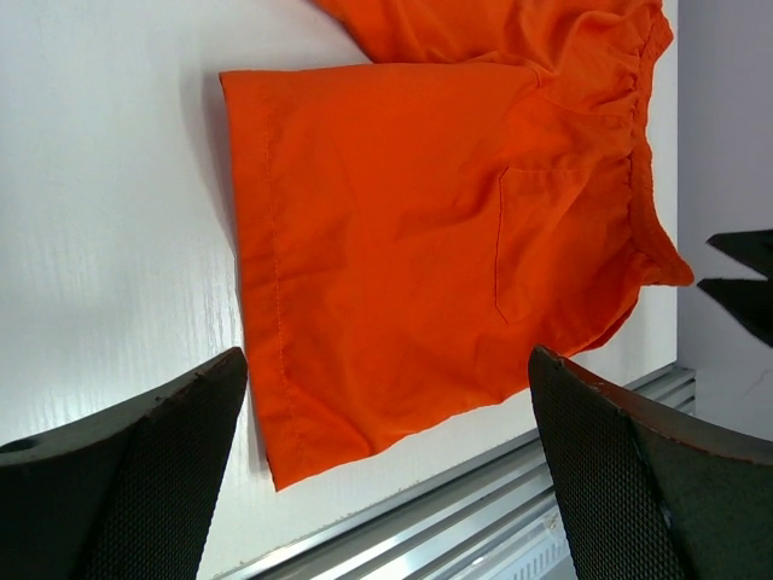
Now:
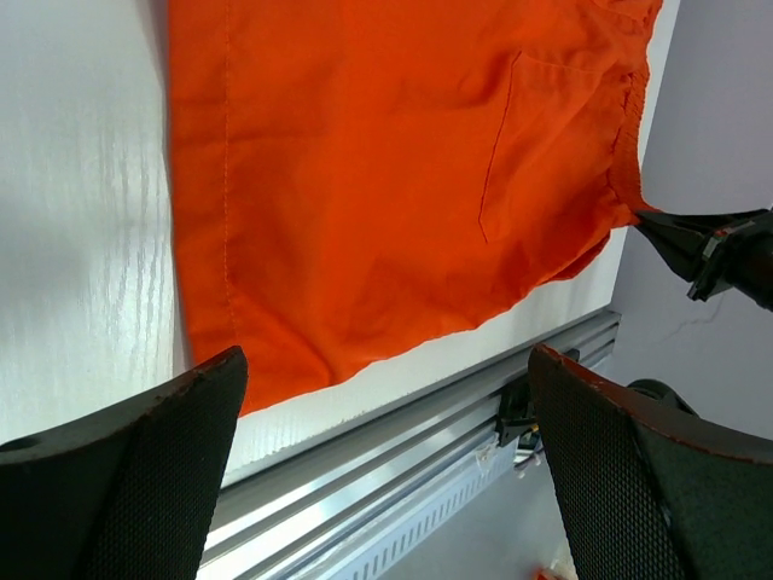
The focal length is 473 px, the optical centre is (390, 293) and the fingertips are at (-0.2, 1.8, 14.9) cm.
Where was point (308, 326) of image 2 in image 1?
[348, 408]
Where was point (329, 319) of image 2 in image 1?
[364, 402]
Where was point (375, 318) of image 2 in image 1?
[405, 399]
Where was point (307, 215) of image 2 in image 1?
[338, 325]
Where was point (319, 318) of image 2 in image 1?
[356, 401]
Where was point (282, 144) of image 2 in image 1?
[314, 278]
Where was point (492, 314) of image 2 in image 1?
[517, 389]
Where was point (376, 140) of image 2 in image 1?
[387, 261]
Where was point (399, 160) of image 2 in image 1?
[410, 271]
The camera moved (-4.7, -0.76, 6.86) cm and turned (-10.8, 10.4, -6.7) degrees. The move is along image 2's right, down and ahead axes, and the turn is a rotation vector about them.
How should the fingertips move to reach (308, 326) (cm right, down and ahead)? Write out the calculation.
Same point in image 1: (348, 408)
Lens distortion: small
With the camera's turn undone = (348, 408) rotated by (10.8, -10.4, 6.7) degrees = (253, 308)
Shift in x = 253 − 308 = -55 px
Pixels from centre = 253 − 390 = -137 px
Depth = (focal length × move right − pixels from centre × move ahead) ÷ shift = (473 × (-4.7) − (-137) × 6.86) ÷ (-55) = (-2223.1 − (-939.82)) ÷ (-55) = -1283.28 ÷ (-55) = 23.3 cm
Right of the camera = (x − centre x) × depth ÷ focal length = (308 − 390) × 23.3 ÷ 473 = -4.0 cm
Down from the camera = (y − centre y) × depth ÷ focal length = (326 − 293) × 23.3 ÷ 473 = 1.6 cm
From the fingertips = (right, down, depth) − fingertips = (-4.0, 1.6, 23.3) − (-0.2, 1.8, 14.9) = (-3.8, -0.2, 8.4) cm
Would the fingertips close on that exact spot? no
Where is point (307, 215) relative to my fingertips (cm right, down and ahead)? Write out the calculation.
Same point in image 1: (338, 325)
Lens distortion: small
With the camera's turn undone = (338, 325) rotated by (10.8, -10.4, 6.7) degrees = (249, 223)
Shift in x = 249 − 307 = -58 px
Pixels from centre = 249 − 390 = -141 px
Depth = (focal length × move right − pixels from centre × move ahead) ÷ shift = (473 × (-4.7) − (-141) × 6.86) ÷ (-58) = (-2223.1 − (-967.26)) ÷ (-58) = -1255.84 ÷ (-58) = 21.7 cm
Right of the camera = (x − centre x) × depth ÷ focal length = (307 − 390) × 21.7 ÷ 473 = -3.8 cm
Down from the camera = (y − centre y) × depth ÷ focal length = (215 − 293) × 21.7 ÷ 473 = -3.6 cm
From the fingertips = (right, down, depth) − fingertips = (-3.8, -3.6, 21.7) − (-0.2, 1.8, 14.9) = (-3.6, -5.4, 6.8) cm
Would the fingertips close on that exact spot? no
